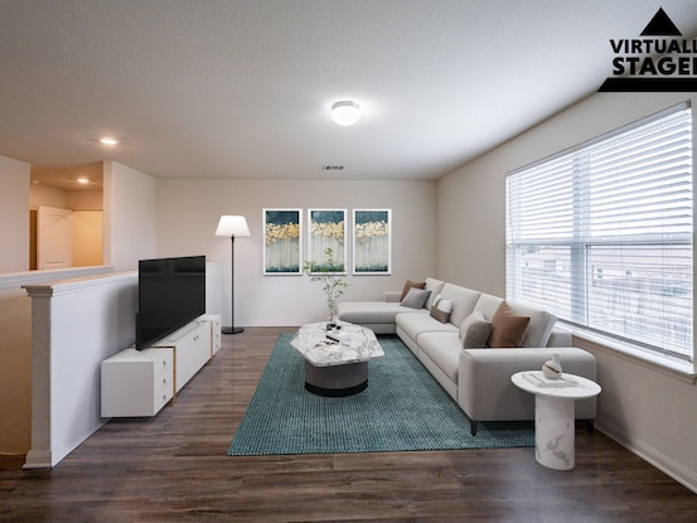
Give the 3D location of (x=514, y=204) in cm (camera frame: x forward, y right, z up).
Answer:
(398, 192, 66)

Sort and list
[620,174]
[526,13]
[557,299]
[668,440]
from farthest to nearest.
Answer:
[557,299]
[620,174]
[668,440]
[526,13]

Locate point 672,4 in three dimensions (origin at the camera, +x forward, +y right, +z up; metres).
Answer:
(1.80, 1.64, 1.31)

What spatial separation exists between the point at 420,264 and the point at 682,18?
455 centimetres

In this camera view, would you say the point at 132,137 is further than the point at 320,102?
Yes

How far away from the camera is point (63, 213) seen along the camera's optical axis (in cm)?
604

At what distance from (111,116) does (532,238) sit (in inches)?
170

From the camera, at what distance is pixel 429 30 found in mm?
1909

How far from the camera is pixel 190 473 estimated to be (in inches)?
76.9

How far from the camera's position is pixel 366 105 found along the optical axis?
9.45 ft

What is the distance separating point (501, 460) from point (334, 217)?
448 centimetres

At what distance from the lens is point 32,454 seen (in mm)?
1974

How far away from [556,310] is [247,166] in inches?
169

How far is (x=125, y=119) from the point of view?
300 cm

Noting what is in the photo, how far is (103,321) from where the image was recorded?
258cm

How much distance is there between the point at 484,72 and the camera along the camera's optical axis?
2.38m

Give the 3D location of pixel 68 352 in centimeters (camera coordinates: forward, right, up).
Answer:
(217, -193, -63)

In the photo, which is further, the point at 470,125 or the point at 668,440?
the point at 470,125

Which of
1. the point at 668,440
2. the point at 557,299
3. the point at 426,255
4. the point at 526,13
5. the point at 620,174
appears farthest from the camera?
the point at 426,255

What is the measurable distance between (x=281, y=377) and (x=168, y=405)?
42.8 inches

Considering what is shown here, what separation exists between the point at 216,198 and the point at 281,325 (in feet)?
8.27

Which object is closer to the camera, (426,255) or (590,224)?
(590,224)

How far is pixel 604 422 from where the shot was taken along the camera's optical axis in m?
2.59
